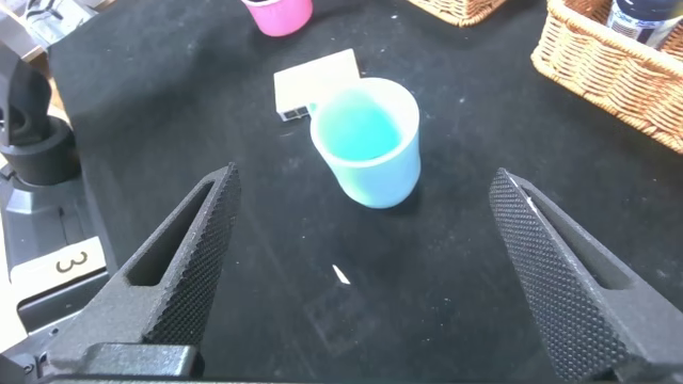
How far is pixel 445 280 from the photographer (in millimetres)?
279

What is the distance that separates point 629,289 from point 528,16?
384mm

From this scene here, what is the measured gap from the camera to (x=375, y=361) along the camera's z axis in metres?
0.266

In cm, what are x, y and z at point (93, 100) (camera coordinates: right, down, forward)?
(-37.0, -14.3, 51.7)

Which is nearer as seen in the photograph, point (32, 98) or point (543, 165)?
point (543, 165)

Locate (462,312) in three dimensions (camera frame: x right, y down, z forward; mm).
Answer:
(95, 89, 265)

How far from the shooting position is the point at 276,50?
45.4cm

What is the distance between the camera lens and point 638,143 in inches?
11.19

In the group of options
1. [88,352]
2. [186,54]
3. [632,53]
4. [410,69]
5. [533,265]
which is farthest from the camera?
[186,54]

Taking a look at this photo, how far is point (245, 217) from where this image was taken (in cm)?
35.4

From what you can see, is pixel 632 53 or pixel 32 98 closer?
pixel 632 53

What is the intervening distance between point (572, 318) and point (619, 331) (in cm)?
1.3

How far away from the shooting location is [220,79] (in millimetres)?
459

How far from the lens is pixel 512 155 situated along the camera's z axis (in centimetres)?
30.8

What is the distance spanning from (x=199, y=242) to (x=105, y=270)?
16.13 inches

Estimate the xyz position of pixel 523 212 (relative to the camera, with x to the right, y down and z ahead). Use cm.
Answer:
(5.7, 0.5, 10.6)

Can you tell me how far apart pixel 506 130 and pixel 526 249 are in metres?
0.251

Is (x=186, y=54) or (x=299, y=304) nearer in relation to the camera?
(x=299, y=304)

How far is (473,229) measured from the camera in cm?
29.0

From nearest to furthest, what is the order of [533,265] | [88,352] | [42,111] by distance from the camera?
[88,352]
[533,265]
[42,111]

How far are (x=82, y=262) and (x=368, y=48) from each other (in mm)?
432

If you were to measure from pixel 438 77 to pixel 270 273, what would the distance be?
0.263m

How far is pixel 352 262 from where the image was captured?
30.5 cm
